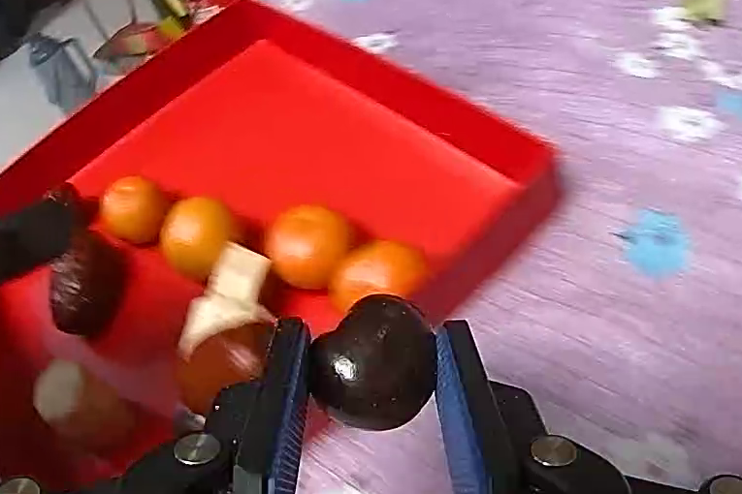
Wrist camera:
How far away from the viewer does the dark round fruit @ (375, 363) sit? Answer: 11.0 cm
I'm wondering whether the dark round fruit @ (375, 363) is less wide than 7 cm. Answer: yes
